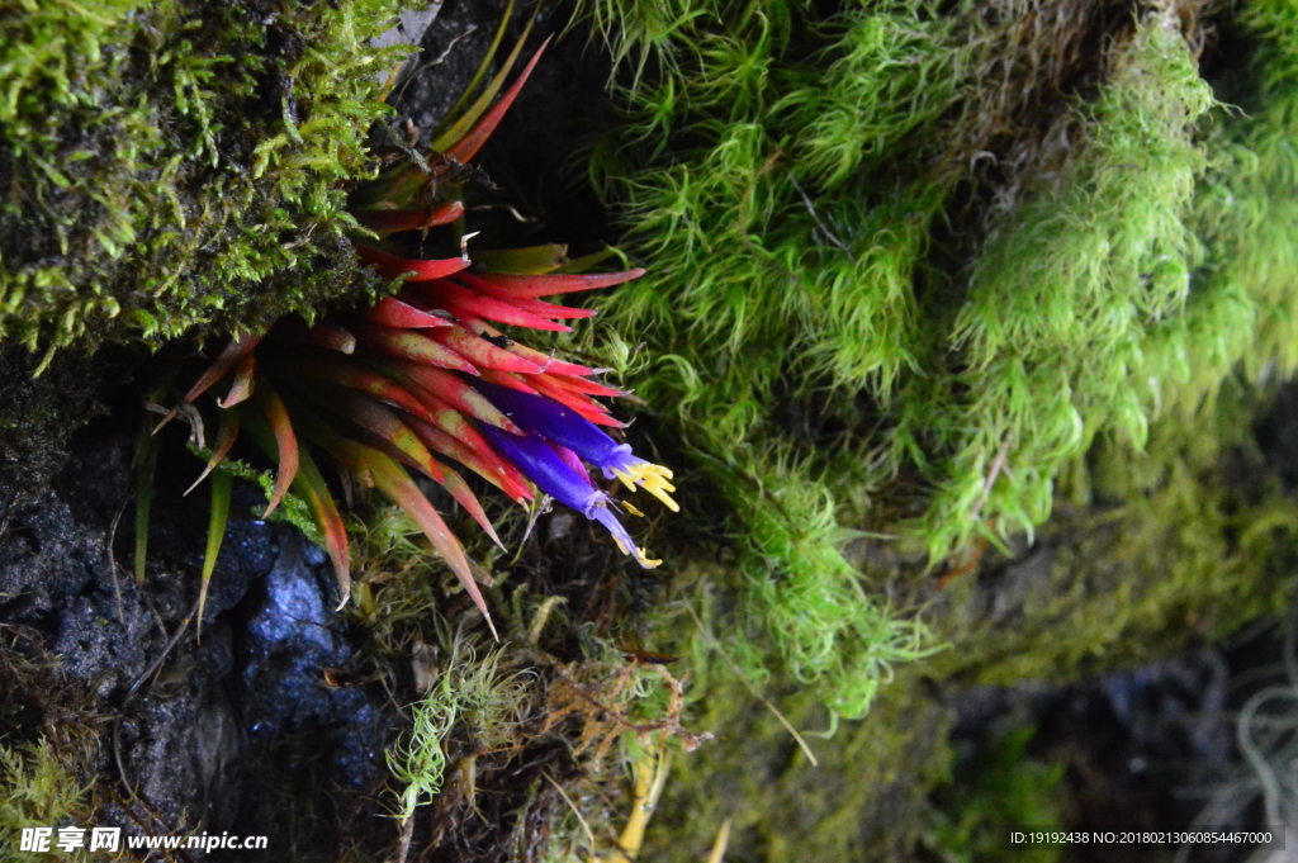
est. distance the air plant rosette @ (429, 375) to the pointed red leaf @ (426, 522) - 0.026 meters
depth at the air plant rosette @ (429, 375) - 0.191 meters
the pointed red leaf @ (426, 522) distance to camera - 0.193 meters
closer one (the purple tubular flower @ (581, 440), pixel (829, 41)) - the purple tubular flower @ (581, 440)
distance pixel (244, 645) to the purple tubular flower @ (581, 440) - 0.083 meters
